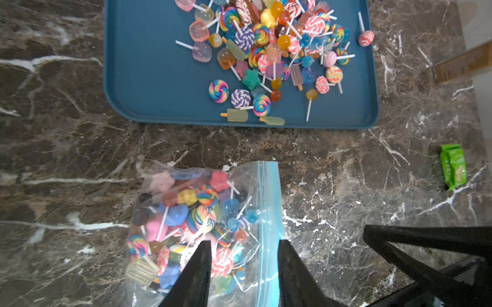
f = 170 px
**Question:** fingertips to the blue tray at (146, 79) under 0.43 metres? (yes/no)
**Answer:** Yes

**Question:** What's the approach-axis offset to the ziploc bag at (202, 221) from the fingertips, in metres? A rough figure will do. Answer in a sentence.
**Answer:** Looking down the gripper's axis, the fingertips are behind the ziploc bag at (202, 221) by 0.07 metres.

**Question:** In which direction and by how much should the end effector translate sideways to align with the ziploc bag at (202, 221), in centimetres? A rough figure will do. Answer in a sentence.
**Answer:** The lateral move that lines the hand up with the ziploc bag at (202, 221) is 4 centimetres to the left.

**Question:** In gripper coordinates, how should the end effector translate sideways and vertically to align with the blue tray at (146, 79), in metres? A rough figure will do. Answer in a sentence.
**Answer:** The gripper should go 0.11 metres to the left and 0.07 metres up.

